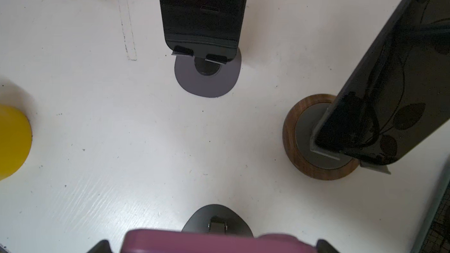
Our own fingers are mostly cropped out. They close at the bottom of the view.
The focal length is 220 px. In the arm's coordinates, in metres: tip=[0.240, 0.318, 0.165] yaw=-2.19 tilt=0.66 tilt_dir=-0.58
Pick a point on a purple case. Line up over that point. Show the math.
Purple case: at (217, 248)
Going straight down, the gripper lands at: (214, 204)
Gap right in the image ~ 0.003 m
Gap up in the image ~ 0.010 m (measured parallel to the ground, though from here the point appears below the landing spot)
Image right, in the arm's axes = (cos(yaw), sin(yaw)) = (cos(-2.19), sin(-2.19)) = (-0.580, -0.814)
Image up, in the arm's axes = (-sin(yaw), cos(yaw)) = (0.814, -0.580)
Move = gap right * image right + gap up * image up = 0.003 * (-0.580, -0.814) + 0.010 * (0.814, -0.580) = (0.006, -0.008) m
New position = tip + move = (0.240, 0.318) + (0.006, -0.008) = (0.246, 0.310) m
Length of the move = sqrt(0.006**2 + (-0.008)**2) = 0.010 m
Lined up already (within 0.02 m)? 0.010 < 0.02, so yes
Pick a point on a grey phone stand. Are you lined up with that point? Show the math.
Grey phone stand: at (214, 218)
Going straight down, the gripper lands at: (214, 204)
Gap right in the image ~ -0.002 m
Gap up in the image ~ -0.015 m
Image right, in the arm's axes = (cos(yaw), sin(yaw)) = (cos(-2.19), sin(-2.19)) = (-0.580, -0.814)
Image up, in the arm's axes = (-sin(yaw), cos(yaw)) = (0.814, -0.580)
Move = gap right * image right + gap up * image up = -0.002 * (-0.580, -0.814) + (-0.015) * (0.814, -0.580) = (-0.011, 0.010) m
New position = tip + move = (0.240, 0.318) + (-0.011, 0.010) = (0.229, 0.328) m
Length of the move = sqrt((-0.011)**2 + 0.010**2) = 0.015 m
Lined up (within 0.02 m)? 0.015 < 0.02, so yes
